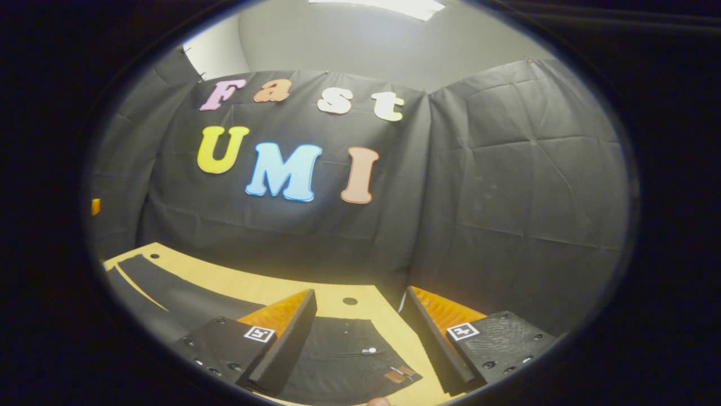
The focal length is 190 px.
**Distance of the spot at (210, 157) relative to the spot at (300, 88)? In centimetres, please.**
60.1

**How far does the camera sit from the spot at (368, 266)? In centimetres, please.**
84.3

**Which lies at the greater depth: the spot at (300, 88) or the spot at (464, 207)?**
spot at (300, 88)

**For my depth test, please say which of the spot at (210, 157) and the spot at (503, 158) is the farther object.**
spot at (210, 157)

